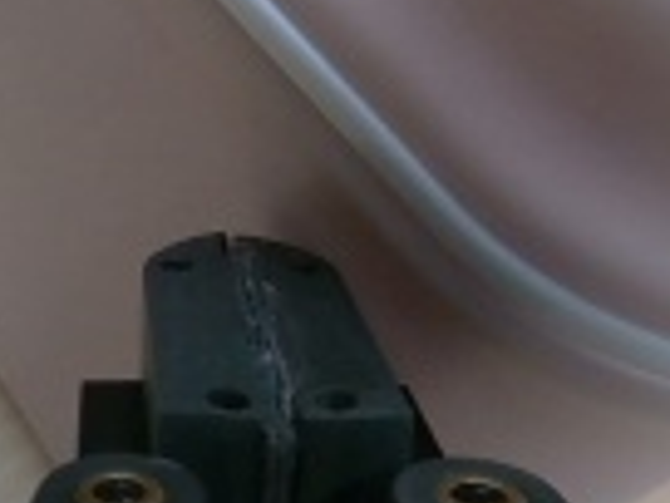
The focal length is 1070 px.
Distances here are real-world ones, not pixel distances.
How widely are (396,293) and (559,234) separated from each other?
0.057ft

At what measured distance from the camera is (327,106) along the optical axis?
8.7 cm

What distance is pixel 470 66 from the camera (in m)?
0.08

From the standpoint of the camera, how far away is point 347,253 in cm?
9.7

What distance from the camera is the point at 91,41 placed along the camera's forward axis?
11.7 cm

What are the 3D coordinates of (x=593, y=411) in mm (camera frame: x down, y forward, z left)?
(14, 95, -21)

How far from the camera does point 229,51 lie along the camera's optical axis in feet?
0.31

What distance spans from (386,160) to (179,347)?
2.2 centimetres

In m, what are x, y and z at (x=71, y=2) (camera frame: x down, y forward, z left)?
(-0.028, 0.117, 0.029)

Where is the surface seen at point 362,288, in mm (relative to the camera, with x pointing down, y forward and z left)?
(3, 98, -2)

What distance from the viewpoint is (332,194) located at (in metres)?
0.09

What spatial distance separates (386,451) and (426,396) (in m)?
0.02

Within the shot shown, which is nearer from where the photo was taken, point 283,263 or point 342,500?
point 342,500

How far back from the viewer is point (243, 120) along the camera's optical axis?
0.319ft

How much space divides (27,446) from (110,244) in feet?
0.23

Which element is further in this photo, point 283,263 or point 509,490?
point 283,263

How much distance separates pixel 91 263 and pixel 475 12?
0.291ft

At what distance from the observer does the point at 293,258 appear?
0.10 metres

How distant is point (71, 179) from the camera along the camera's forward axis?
0.476 ft
